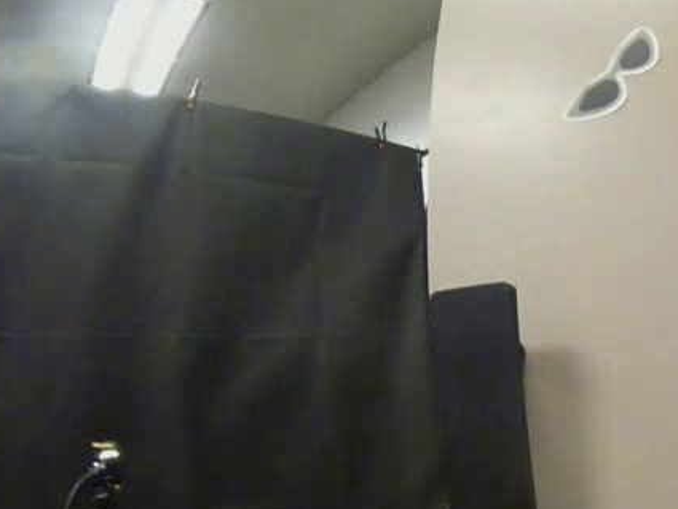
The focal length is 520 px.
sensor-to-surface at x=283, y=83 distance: 2433 mm.
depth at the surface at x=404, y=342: 1017 mm.
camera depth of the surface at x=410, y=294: 1067 mm.
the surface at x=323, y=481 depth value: 928 mm.
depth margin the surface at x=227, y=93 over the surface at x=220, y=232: 1361 mm.
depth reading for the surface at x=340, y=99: 2621 mm.
